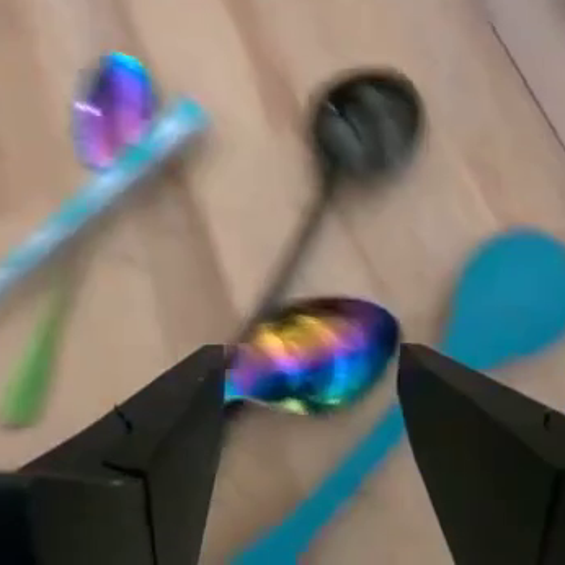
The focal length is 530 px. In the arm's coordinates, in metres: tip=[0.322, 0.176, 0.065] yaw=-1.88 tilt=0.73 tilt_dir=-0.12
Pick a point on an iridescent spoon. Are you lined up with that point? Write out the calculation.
Iridescent spoon: at (312, 353)
Spot straight below the gripper: (324, 400)
Error right in the image ~ -0.004 m
Error up in the image ~ 0.015 m
Image right, in the arm's axes = (cos(yaw), sin(yaw)) = (cos(-1.88), sin(-1.88)) = (-0.304, -0.953)
Image up, in the arm's axes = (-sin(yaw), cos(yaw)) = (0.953, -0.304)
Move = error right * image right + error up * image up = -0.004 * (-0.304, -0.953) + 0.015 * (0.953, -0.304) = (0.016, -0.001) m
New position = tip + move = (0.322, 0.176) + (0.016, -0.001) = (0.338, 0.175) m
Distance to move = sqrt(0.016**2 + (-0.001)**2) = 0.016 m
Lined up (within 0.02 m)? 0.016 < 0.02, so yes
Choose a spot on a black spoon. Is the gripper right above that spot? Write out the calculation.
Black spoon: at (364, 123)
Spot straight below the gripper: (324, 400)
Error right in the image ~ 0.019 m
Error up in the image ~ 0.101 m
Image right, in the arm's axes = (cos(yaw), sin(yaw)) = (cos(-1.88), sin(-1.88)) = (-0.304, -0.953)
Image up, in the arm's axes = (-sin(yaw), cos(yaw)) = (0.953, -0.304)
Move = error right * image right + error up * image up = 0.019 * (-0.304, -0.953) + 0.101 * (0.953, -0.304) = (0.090, -0.049) m
New position = tip + move = (0.322, 0.176) + (0.090, -0.049) = (0.412, 0.127) m
Distance to move = sqrt(0.090**2 + (-0.049)**2) = 0.102 m
Lined up (within 0.02 m)? 0.102 >= 0.02, so no
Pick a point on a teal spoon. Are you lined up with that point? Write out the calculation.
Teal spoon: at (515, 298)
Spot straight below the gripper: (324, 400)
Error right in the image ~ 0.065 m
Error up in the image ~ 0.033 m
Image right, in the arm's axes = (cos(yaw), sin(yaw)) = (cos(-1.88), sin(-1.88)) = (-0.304, -0.953)
Image up, in the arm's axes = (-sin(yaw), cos(yaw)) = (0.953, -0.304)
Move = error right * image right + error up * image up = 0.065 * (-0.304, -0.953) + 0.033 * (0.953, -0.304) = (0.012, -0.072) m
New position = tip + move = (0.322, 0.176) + (0.012, -0.072) = (0.334, 0.104) m
Distance to move = sqrt(0.012**2 + (-0.072)**2) = 0.073 m
Lined up (within 0.02 m)? 0.073 >= 0.02, so no
